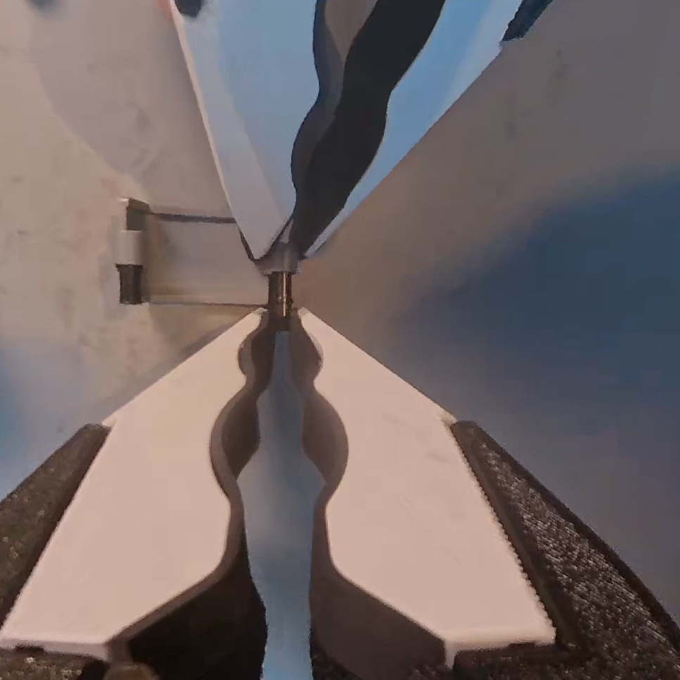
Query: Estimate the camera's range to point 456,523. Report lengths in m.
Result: 0.079
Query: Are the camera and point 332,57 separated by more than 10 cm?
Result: yes
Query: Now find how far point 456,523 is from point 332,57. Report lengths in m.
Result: 0.119
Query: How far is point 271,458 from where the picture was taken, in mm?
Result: 160
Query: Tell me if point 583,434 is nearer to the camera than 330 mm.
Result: yes
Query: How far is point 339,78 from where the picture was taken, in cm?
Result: 15.3
